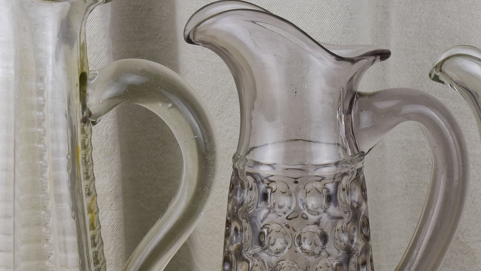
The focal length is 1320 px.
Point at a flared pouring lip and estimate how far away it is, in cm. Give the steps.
Position in the image: (250, 7)
Endpoints: (192, 14), (390, 55)
Apparent span = sqrt((390 - 192)**2 + (55 - 14)**2) = 202 px
Actual span ~ 10.7 cm
Distance = focal length * actual span / apparent span = 1320 * 10.7 / 202 = 69.9 cm
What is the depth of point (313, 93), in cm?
69.1
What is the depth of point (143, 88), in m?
0.725
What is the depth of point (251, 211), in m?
0.702
